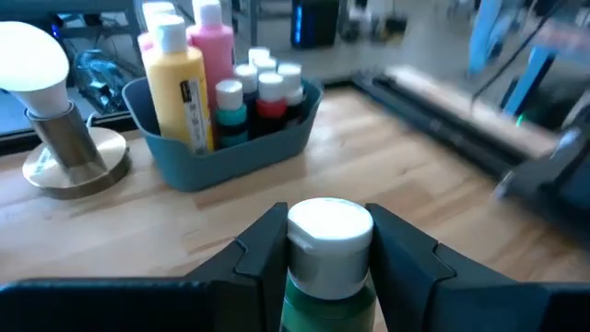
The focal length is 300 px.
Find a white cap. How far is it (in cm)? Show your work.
Location: (228, 88)
Edge pixels: (229, 79), (229, 110)
Apparent span = 110 - 79 = 31 px
Real span ≈ 3.1 cm
Depth = focal length · real span / apparent span = 300 · 3.1 / 31 = 30.0 cm
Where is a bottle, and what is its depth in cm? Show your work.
Location: (172, 60)
Edge pixels: (150, 88), (205, 81)
Apparent span = √((205 - 150)² + (88 - 81)²) = 55 px
Real span ≈ 4.8 cm
Depth = focal length · real span / apparent span = 300 · 4.8 / 55 = 26.2 cm
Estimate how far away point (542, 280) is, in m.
0.268
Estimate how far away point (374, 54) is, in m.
3.337
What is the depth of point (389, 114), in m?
0.492
